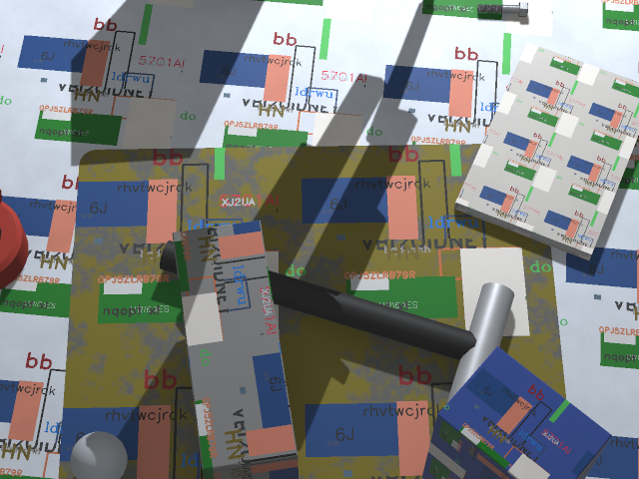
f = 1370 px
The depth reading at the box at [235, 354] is 0.871m.
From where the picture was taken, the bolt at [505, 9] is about 1.245m away.
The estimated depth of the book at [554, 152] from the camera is 1.176m.
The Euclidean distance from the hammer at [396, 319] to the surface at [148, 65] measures 0.336m.
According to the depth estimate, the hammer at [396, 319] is 1.093m from the camera.
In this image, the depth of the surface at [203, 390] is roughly 0.860m.
